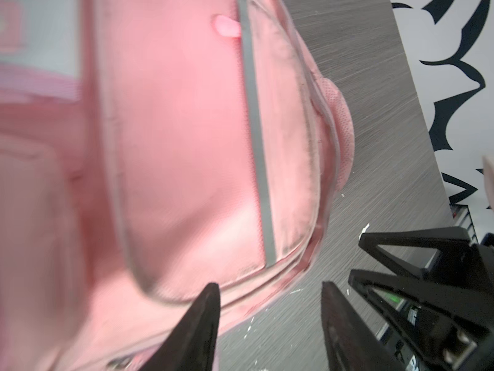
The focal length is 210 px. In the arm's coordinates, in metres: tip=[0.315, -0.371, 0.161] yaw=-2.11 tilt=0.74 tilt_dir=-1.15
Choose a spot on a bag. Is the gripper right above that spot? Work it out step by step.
Bag: at (159, 130)
Where the gripper would land: (236, 274)
Offset right in the image ~ -0.046 m
Offset up in the image ~ 0.081 m
Image right, in the arm's axes = (cos(yaw), sin(yaw)) = (cos(-2.11), sin(-2.11)) = (-0.513, -0.858)
Image up, in the arm's axes = (-sin(yaw), cos(yaw)) = (0.858, -0.513)
Move = offset right * image right + offset up * image up = -0.046 * (-0.513, -0.858) + 0.081 * (0.858, -0.513) = (0.093, -0.002) m
New position = tip + move = (0.315, -0.371) + (0.093, -0.002) = (0.408, -0.373) m
Length of the move = sqrt(0.093**2 + (-0.002)**2) = 0.093 m
Lined up (within 0.02 m)? 0.093 >= 0.02, so no
